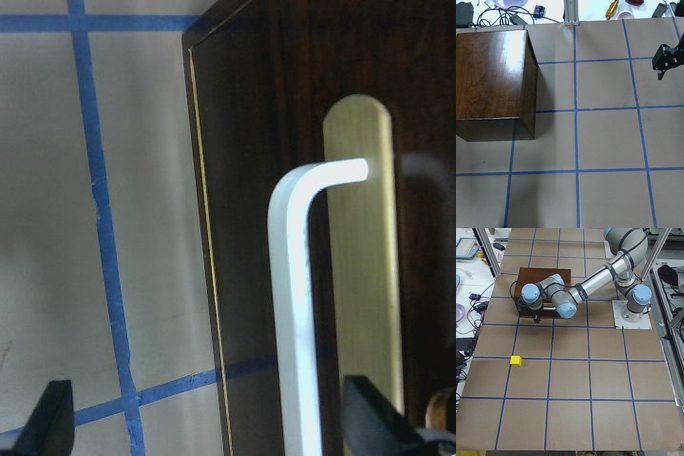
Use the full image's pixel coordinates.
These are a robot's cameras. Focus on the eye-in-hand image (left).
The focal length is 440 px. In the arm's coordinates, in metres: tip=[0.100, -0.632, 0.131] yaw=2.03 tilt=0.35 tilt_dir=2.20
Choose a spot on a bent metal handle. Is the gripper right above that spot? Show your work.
Bent metal handle: pixel (293, 333)
Where the gripper would land: (122, 309)
Error right in the image ≈ 0.021 m
Error up in the image ≈ 0.024 m, ignoring height (the point only appears below the landing spot because of the viewpoint)
Image right, in the arm's axes = (cos(yaw), sin(yaw)) = (cos(2.03), sin(2.03)) = (-0.443, 0.896)
Image up, in the arm's axes = (-sin(yaw), cos(yaw)) = (-0.896, -0.443)
Move = error right * image right + error up * image up = 0.021 * (-0.443, 0.896) + 0.024 * (-0.896, -0.443) = (-0.031, 0.008) m
Target = tip + move = (0.100, -0.632) + (-0.031, 0.008) = (0.069, -0.624) m
Length of the move = sqrt((-0.031)^2 + 0.008^2) = 0.032 m
Lined up (within 0.02 m)? 0.032 >= 0.02, so no
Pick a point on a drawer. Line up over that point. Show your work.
Drawer: pixel (254, 142)
Where the gripper would land: (122, 309)
Error right in the image ≈ 0.049 m
Error up in the image ≈ 0.096 m
Image right, in the arm's axes = (cos(yaw), sin(yaw)) = (cos(2.03), sin(2.03)) = (-0.443, 0.896)
Image up, in the arm's axes = (-sin(yaw), cos(yaw)) = (-0.896, -0.443)
Move = error right * image right + error up * image up = 0.049 * (-0.443, 0.896) + 0.096 * (-0.896, -0.443) = (-0.108, 0.001) m
Target = tip + move = (0.100, -0.632) + (-0.108, 0.001) = (-0.008, -0.631) m
Length of the move = sqrt((-0.108)^2 + 0.001^2) = 0.108 m
Lined up to begin with (within 0.02 m)? 0.108 >= 0.02, so no
